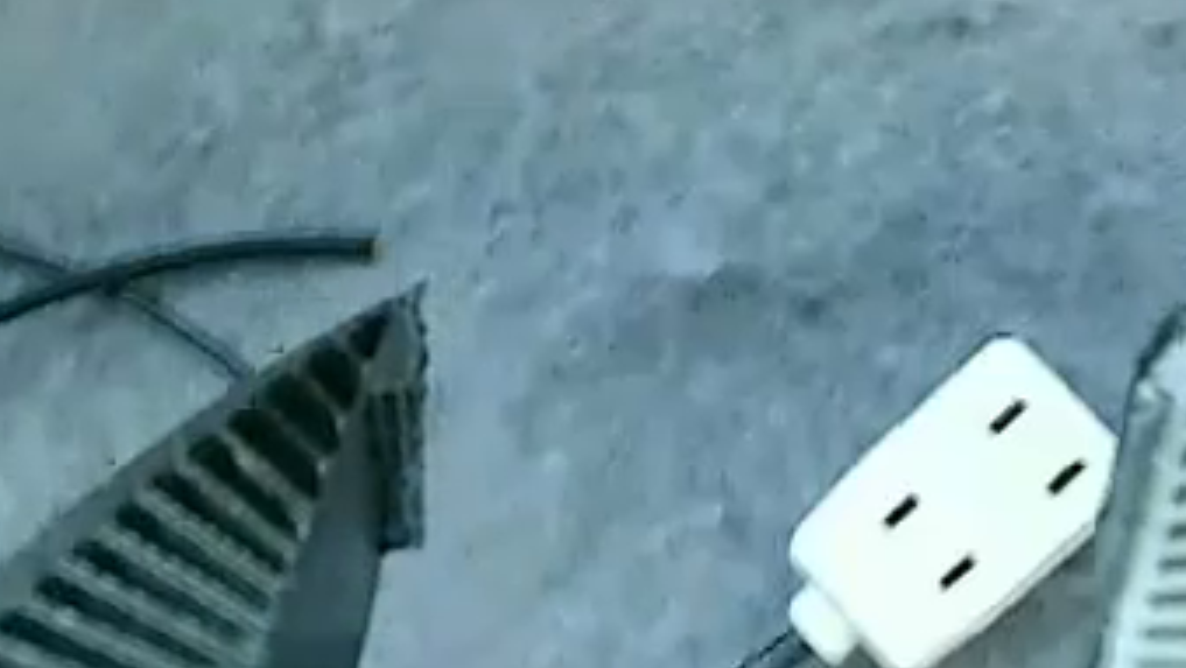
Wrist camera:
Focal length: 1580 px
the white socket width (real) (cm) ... 3.1
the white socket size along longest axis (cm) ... 5.7
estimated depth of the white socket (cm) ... 23.9
